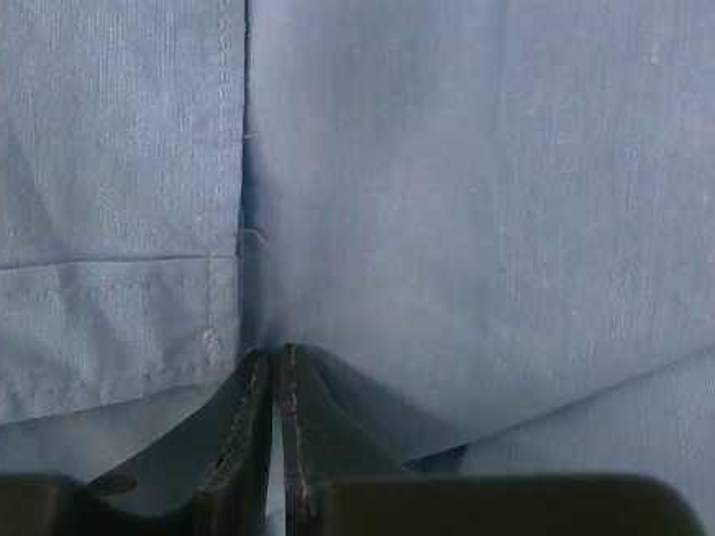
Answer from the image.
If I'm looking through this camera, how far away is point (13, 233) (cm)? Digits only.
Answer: 13.0
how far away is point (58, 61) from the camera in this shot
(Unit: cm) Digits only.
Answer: 12.8
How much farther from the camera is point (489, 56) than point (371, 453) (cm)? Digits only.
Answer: 3.9
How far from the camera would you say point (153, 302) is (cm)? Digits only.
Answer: 13.3
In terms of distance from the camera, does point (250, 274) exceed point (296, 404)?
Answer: yes
